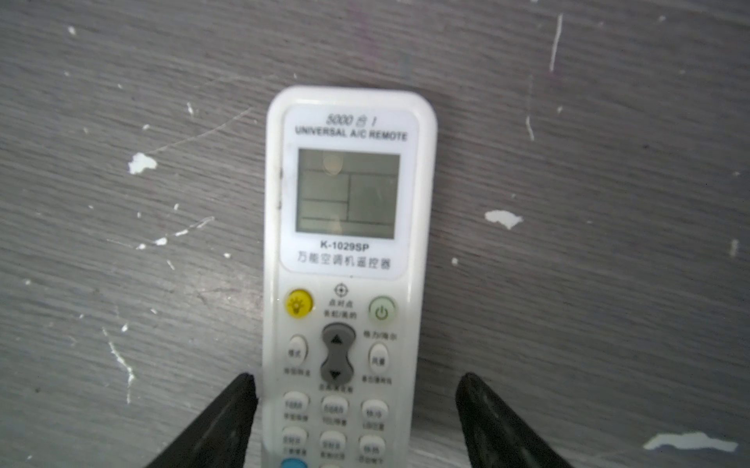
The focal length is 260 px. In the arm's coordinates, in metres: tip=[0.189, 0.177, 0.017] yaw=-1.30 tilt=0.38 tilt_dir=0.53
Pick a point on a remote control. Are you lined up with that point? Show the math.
Remote control: at (349, 194)
Spot straight below the gripper: (354, 386)
Error right in the image ≈ -0.001 m
Error up in the image ≈ 0.064 m
Image right, in the arm's axes = (cos(yaw), sin(yaw)) = (cos(-1.30), sin(-1.30)) = (0.267, -0.964)
Image up, in the arm's axes = (-sin(yaw), cos(yaw)) = (0.964, 0.267)
Move = error right × image right + error up × image up = -0.001 × (0.267, -0.964) + 0.064 × (0.964, 0.267) = (0.061, 0.018) m
Goal = tip + move = (0.189, 0.177) + (0.061, 0.018) = (0.250, 0.195) m
Distance to move = √(0.061² + 0.018²) = 0.064 m
Lined up (within 0.02 m)? 0.064 ≥ 0.02, so no
